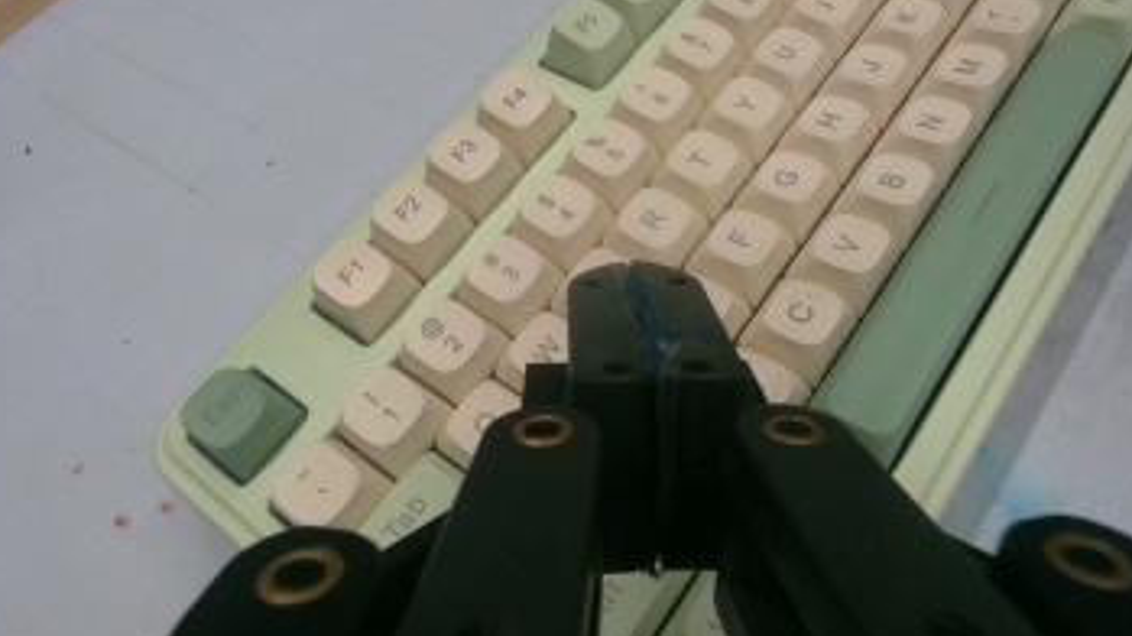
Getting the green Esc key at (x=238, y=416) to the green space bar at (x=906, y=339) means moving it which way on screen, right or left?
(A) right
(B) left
(A)
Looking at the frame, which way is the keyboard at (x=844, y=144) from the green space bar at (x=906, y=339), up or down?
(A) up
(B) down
(A)
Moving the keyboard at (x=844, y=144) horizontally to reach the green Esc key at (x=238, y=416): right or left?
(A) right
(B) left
(B)
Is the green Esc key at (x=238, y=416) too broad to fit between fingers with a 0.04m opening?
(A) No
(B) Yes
(A)
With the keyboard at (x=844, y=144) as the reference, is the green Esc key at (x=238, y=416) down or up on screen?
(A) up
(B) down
(B)
